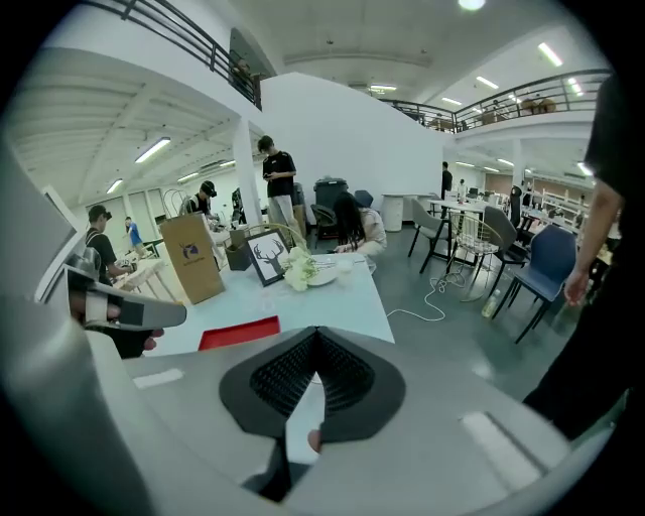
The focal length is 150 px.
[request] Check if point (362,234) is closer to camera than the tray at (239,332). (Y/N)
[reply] N.
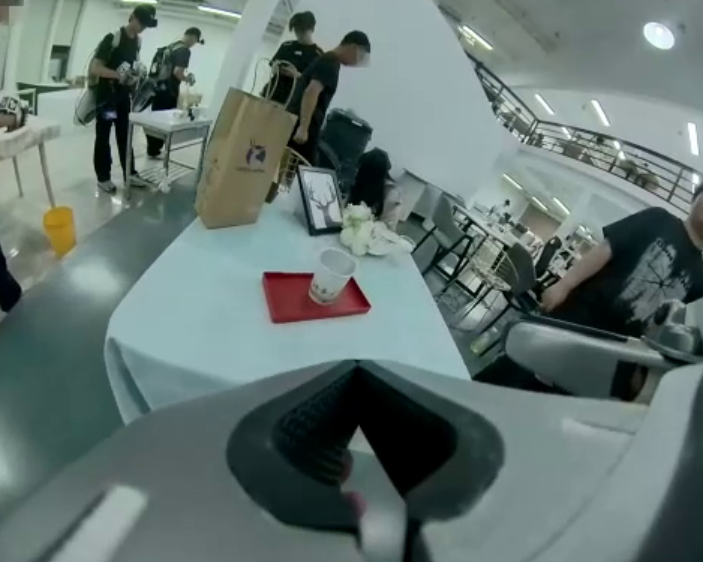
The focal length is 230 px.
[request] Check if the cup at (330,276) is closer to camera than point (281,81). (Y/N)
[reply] Y.
